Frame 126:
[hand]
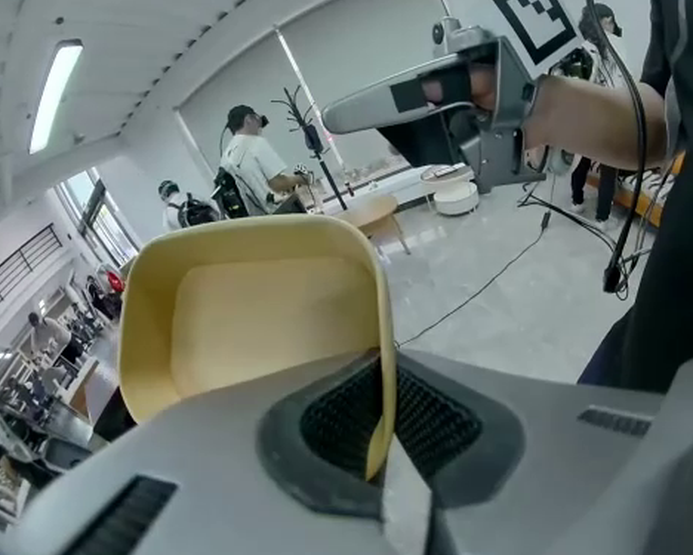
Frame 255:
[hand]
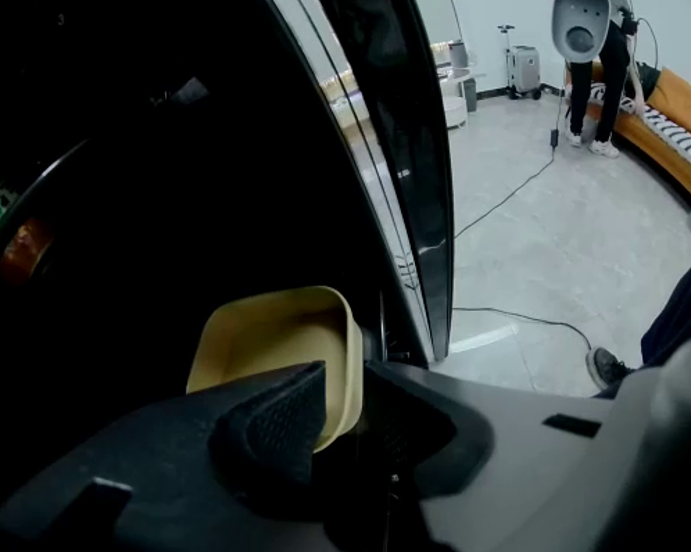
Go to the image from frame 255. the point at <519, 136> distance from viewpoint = 1.12 m.
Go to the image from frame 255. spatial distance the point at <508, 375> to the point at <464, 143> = 1.57 m.
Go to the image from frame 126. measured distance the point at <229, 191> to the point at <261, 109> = 1.77 m.
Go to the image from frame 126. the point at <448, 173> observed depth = 1.73 m.
